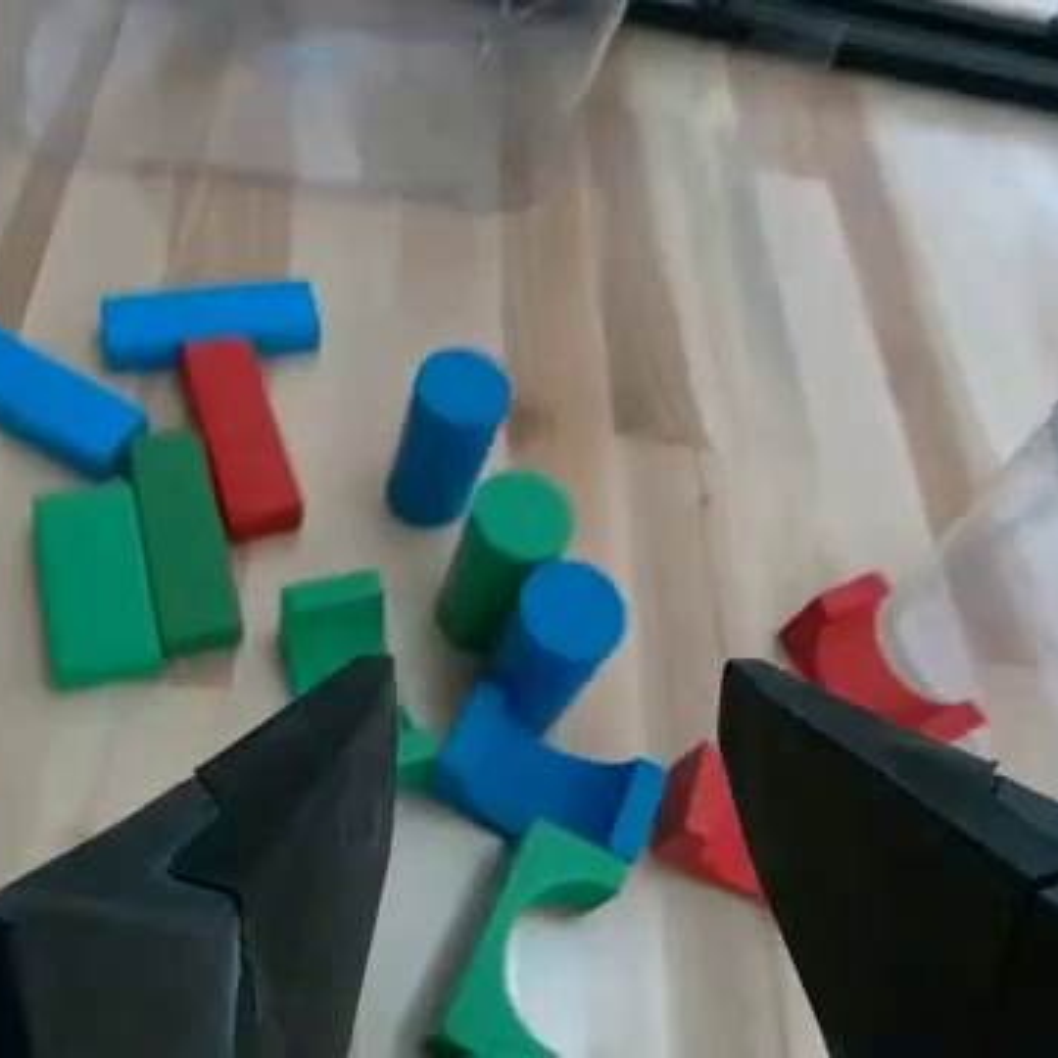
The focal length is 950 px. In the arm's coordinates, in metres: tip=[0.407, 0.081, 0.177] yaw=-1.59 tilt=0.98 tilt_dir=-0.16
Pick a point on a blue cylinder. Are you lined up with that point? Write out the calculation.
Blue cylinder: at (456, 401)
Going straight down, the gripper lands at: (396, 974)
Offset right in the picture: about 0.000 m
Offset up in the picture: about 0.148 m
Picture right, in the arm's axes = (cos(yaw), sin(yaw)) = (cos(-1.59), sin(-1.59)) = (-0.019, -1.000)
Picture up, in the arm's axes = (-sin(yaw), cos(yaw)) = (1.000, -0.019)
Move = offset right * picture right + offset up * picture up = 0.000 * (-0.019, -1.000) + 0.148 * (1.000, -0.019) = (0.148, -0.003) m
New position = tip + move = (0.407, 0.081) + (0.148, -0.003) = (0.555, 0.078) m
Distance to move = sqrt(0.148^2 + (-0.003)^2) = 0.148 m
Lined up (within 0.02 m)? 0.148 >= 0.02, so no
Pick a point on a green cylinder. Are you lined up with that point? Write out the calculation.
Green cylinder: at (515, 533)
Going straight down, the gripper lands at: (396, 974)
Offset right in the picture: about 0.019 m
Offset up in the picture: about 0.104 m
Picture right, in the arm's axes = (cos(yaw), sin(yaw)) = (cos(-1.59), sin(-1.59)) = (-0.019, -1.000)
Picture up, in the arm's axes = (-sin(yaw), cos(yaw)) = (1.000, -0.019)
Move = offset right * picture right + offset up * picture up = 0.019 * (-0.019, -1.000) + 0.104 * (1.000, -0.019) = (0.104, -0.021) m
New position = tip + move = (0.407, 0.081) + (0.104, -0.021) = (0.511, 0.060) m
Distance to move = sqrt(0.104^2 + (-0.021)^2) = 0.106 m
Lined up (within 0.02 m)? 0.106 >= 0.02, so no
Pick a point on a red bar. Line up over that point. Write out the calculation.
Red bar: at (221, 371)
Going straight down, the gripper lands at: (396, 974)
Offset right in the picture: about -0.076 m
Offset up in the picture: about 0.185 m
Picture right, in the arm's axes = (cos(yaw), sin(yaw)) = (cos(-1.59), sin(-1.59)) = (-0.019, -1.000)
Picture up, in the arm's axes = (-sin(yaw), cos(yaw)) = (1.000, -0.019)
Move = offset right * picture right + offset up * picture up = -0.076 * (-0.019, -1.000) + 0.185 * (1.000, -0.019) = (0.186, 0.072) m
New position = tip + move = (0.407, 0.081) + (0.186, 0.072) = (0.593, 0.153) m
Distance to move = sqrt(0.186^2 + 0.072^2) = 0.199 m
Lined up before moving (within 0.02 m)? 0.199 >= 0.02, so no
